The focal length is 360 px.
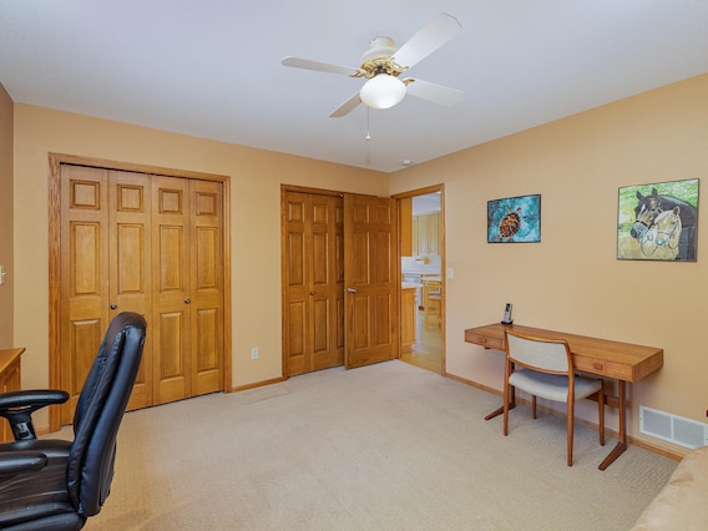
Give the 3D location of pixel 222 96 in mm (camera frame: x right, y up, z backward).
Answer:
(-906, 1166, -2491)

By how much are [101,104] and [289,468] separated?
284cm

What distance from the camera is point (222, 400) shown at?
333cm

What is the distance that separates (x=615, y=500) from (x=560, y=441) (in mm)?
614

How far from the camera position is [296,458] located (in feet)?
7.76

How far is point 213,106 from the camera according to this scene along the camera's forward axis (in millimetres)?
2655

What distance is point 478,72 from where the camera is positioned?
217 centimetres

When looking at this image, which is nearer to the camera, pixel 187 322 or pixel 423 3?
pixel 423 3

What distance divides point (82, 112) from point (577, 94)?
3647mm

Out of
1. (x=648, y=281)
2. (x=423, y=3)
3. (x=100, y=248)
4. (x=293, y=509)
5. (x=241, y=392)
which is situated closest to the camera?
(x=423, y=3)

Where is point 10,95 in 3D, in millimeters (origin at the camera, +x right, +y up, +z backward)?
(-2342, 1161, -2483)

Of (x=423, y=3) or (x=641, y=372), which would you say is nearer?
(x=423, y=3)

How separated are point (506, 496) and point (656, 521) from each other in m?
1.00

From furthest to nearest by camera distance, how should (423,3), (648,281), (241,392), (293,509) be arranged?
(241,392)
(648,281)
(293,509)
(423,3)

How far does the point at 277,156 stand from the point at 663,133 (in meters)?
3.22

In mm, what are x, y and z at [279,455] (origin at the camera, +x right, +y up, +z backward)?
(-492, -1269, -2398)

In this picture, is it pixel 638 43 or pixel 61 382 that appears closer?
pixel 638 43

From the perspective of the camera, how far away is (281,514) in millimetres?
1854

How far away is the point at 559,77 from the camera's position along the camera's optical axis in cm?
223

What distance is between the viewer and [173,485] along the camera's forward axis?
2086mm

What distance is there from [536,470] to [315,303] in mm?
2649

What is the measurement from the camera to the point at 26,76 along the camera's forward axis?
2.23 metres

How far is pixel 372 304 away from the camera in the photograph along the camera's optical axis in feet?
14.5
